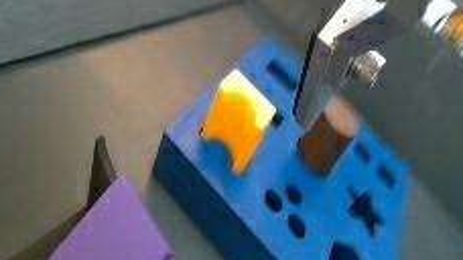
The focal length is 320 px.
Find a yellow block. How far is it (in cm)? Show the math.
Location: (240, 114)
Endpoints: (219, 139), (262, 96)
Size in pixels = sqrt((262 - 219)^2 + (139 - 96)^2) = 61 px
Actual size ≈ 5.6 cm
Distance from the camera = focal length * actual size / size in pixels = 320 * 5.6 / 61 = 29.4 cm
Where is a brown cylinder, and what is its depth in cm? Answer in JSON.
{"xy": [325, 143], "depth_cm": 31.7}
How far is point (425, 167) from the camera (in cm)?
48.0
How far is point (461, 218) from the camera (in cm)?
46.0
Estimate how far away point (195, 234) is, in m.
0.303
